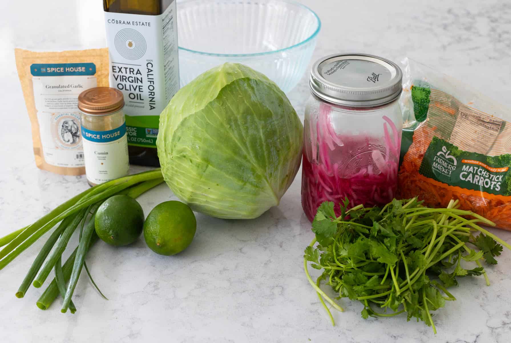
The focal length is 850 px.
longest side of the metal canning lid located at (355, 80): 3.4 inches
longest side of the mason jar located at (352, 132): 6.4 inches
longest side of the spice pouch located at (59, 102): 5.4 inches
longest side of the cumin spice jar located at (103, 134): 4.0 inches
